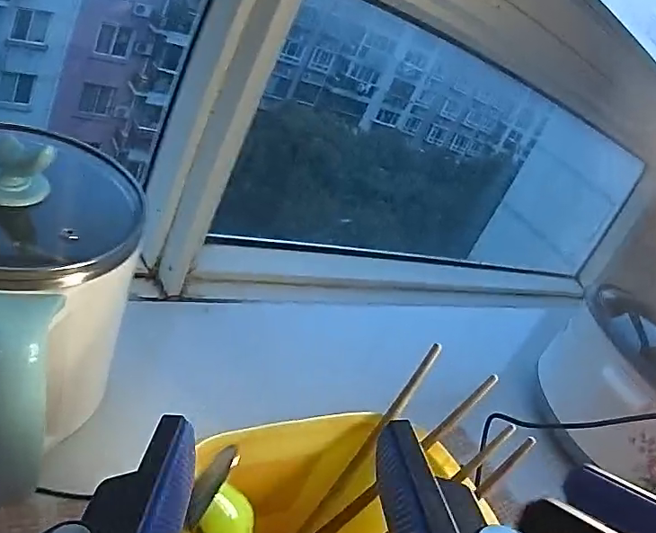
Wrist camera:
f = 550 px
Prompt: camera to the spot at pixel <194, 238> longer than camera to the spot at pixel <213, 506>? Answer yes or no.
Response: yes

Prompt: The spot at pixel <36, 173> is how far from the spot at pixel <213, 506>? Tell me briefly.
Response: approx 19.3 cm

Prompt: Is the spot at pixel <429, 299> nearer to the camera than the spot at pixel <172, 447>, or the other way round? Answer in a sentence.
Response: The spot at pixel <172, 447> is closer to the camera.

